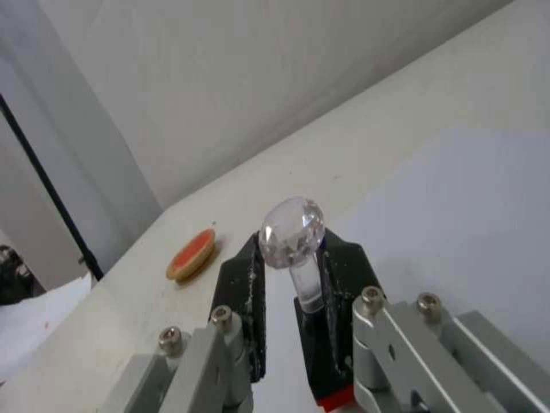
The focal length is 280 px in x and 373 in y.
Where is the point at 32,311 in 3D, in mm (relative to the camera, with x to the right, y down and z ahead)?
(-687, 215, 775)

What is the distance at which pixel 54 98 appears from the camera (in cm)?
70.9

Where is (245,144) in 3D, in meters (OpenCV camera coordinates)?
(-0.060, -0.096, 0.550)

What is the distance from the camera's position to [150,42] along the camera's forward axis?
0.54 m

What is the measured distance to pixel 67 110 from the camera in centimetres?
71.3

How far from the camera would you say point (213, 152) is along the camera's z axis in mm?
591

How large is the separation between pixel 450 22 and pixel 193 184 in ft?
1.75

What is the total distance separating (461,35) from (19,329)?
104.3 cm

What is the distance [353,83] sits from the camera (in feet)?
1.40

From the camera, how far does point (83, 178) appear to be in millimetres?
800

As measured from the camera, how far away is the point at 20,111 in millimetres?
773

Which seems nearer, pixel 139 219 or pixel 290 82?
pixel 290 82

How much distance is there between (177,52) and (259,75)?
6.75 inches

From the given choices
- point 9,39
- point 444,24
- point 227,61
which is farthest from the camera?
point 9,39

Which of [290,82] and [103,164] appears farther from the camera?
[103,164]

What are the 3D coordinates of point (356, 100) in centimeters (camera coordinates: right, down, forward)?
(12.2, -12.4, 41.8)

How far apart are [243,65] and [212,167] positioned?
192 millimetres

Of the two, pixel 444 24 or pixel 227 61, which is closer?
pixel 444 24

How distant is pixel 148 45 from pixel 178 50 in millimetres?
72

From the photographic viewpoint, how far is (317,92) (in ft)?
1.49

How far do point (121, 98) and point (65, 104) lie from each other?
20.5 centimetres

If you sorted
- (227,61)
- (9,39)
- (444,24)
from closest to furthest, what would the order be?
1. (444,24)
2. (227,61)
3. (9,39)

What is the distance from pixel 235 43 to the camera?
1.556 ft
